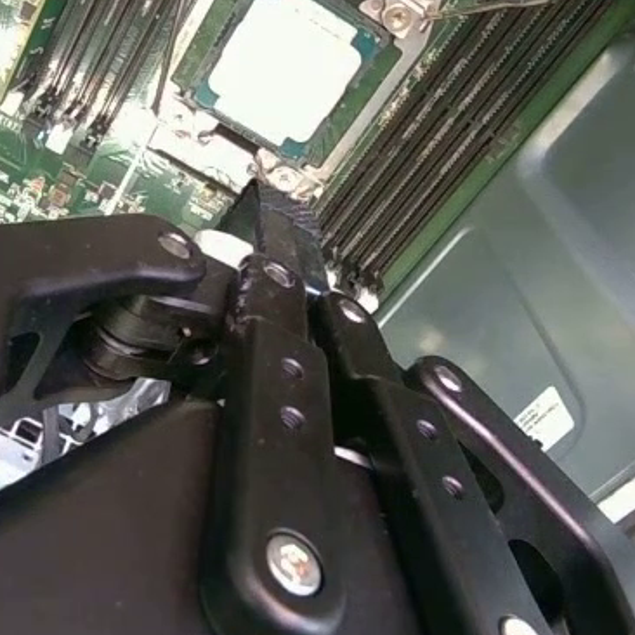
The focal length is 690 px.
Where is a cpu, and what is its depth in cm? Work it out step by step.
Location: (278, 68)
Endpoints: (246, 125), (323, 9)
Size in pixels = sqrt((323 - 246)^2 + (125 - 9)^2) = 139 px
Real size: about 4.8 cm
Depth = focal length * real size / size in pixels = 690 * 4.8 / 139 = 23.8 cm
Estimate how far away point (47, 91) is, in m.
0.255
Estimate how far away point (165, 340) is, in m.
0.116
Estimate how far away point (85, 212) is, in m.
0.286
